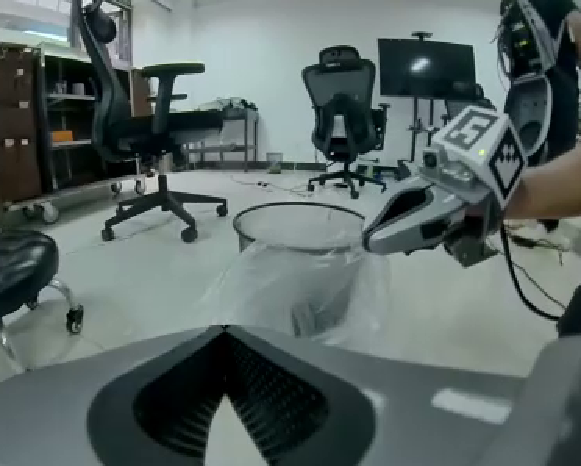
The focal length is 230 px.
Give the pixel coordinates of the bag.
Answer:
[299,285]

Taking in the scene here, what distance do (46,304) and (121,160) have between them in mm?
702

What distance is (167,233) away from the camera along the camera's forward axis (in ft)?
3.181

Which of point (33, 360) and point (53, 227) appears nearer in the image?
point (33, 360)

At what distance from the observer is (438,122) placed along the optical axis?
2705mm

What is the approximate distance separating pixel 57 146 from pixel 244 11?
10.912 ft

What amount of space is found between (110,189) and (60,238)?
3.766 ft

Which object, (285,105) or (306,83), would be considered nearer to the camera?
(306,83)

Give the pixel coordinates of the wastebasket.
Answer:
(283, 227)

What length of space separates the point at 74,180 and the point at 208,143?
2.332 meters

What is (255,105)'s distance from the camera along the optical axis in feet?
10.080

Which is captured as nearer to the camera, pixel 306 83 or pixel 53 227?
pixel 53 227

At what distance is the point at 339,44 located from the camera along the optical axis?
2642 mm

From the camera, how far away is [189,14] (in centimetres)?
257.0

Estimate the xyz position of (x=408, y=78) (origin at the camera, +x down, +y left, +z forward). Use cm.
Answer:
(-176.0, -148.9, 247.1)

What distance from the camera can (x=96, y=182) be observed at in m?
1.216

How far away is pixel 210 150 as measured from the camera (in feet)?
10.060

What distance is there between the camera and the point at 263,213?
0.467 meters

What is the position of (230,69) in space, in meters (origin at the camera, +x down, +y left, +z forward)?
(-2.396, 0.769, 2.912)
